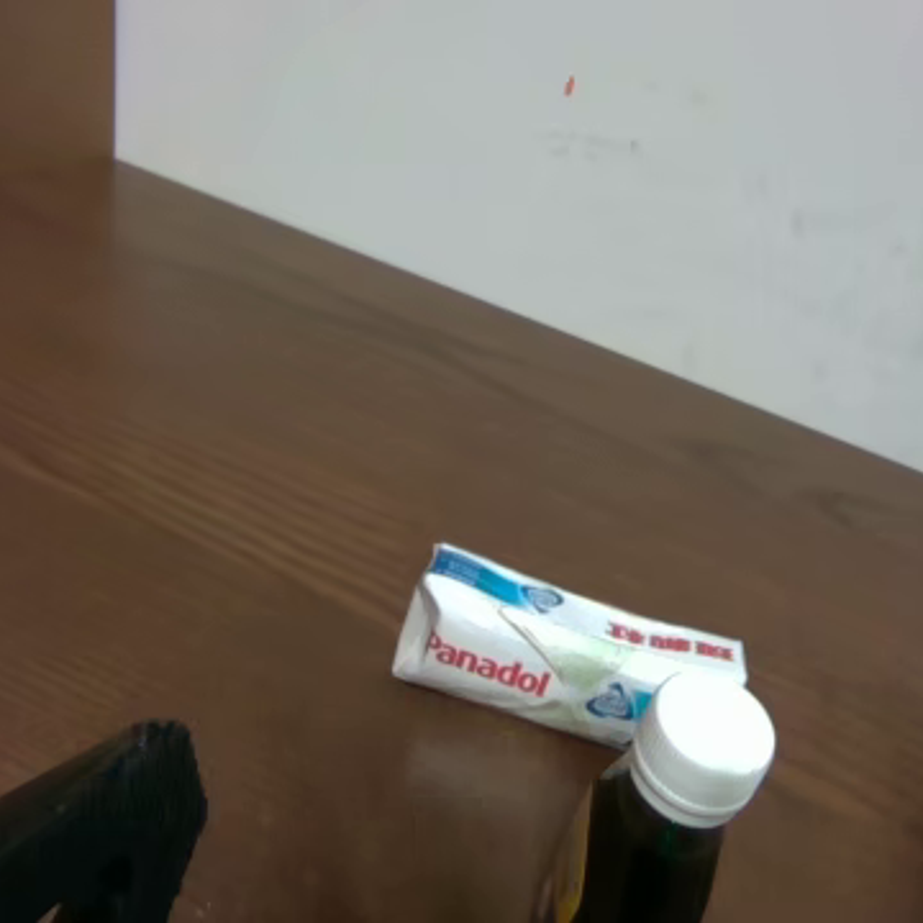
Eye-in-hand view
1. What's the distance from the claw tips to the white cap at (x=703, y=744)?
(A) 17.9 centimeters
(B) 9.7 centimeters
(B)
